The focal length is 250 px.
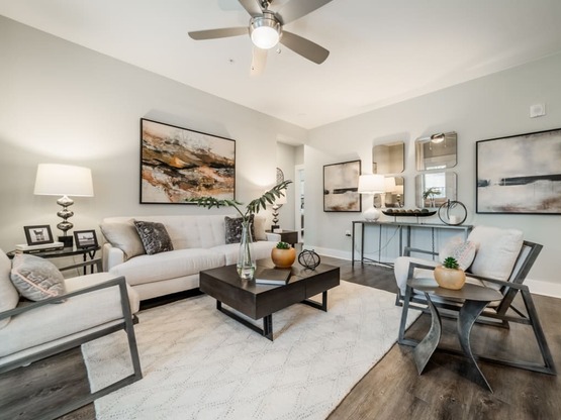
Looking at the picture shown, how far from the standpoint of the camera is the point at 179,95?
355 cm

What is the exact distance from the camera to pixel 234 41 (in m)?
2.68

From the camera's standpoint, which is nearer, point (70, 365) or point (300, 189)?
point (70, 365)

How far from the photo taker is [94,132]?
9.35 feet

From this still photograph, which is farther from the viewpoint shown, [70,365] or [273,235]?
[273,235]

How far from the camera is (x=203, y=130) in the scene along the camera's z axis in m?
3.83

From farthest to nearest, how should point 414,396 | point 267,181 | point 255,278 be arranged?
1. point 267,181
2. point 255,278
3. point 414,396

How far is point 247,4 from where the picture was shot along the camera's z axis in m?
1.89

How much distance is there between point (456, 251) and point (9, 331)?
117 inches

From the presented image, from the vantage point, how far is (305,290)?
6.84 ft

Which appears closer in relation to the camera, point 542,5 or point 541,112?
point 542,5

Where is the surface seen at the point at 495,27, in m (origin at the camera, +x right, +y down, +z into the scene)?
(2.12, -1.80, 2.51)

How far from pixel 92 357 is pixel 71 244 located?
1.43 meters

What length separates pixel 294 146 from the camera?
284 inches

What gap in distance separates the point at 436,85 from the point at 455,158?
1110mm

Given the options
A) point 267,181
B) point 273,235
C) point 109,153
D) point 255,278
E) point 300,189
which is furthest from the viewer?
point 300,189

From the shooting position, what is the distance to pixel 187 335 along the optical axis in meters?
1.92

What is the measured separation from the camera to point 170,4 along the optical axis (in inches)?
85.8

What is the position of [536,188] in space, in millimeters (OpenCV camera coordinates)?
(3034, -258, 3039)

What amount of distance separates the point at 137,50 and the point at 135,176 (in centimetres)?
148

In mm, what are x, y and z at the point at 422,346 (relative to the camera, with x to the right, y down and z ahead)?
(927, 903, 1657)

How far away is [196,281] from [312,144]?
3.98m

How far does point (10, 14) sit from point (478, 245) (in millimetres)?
4746
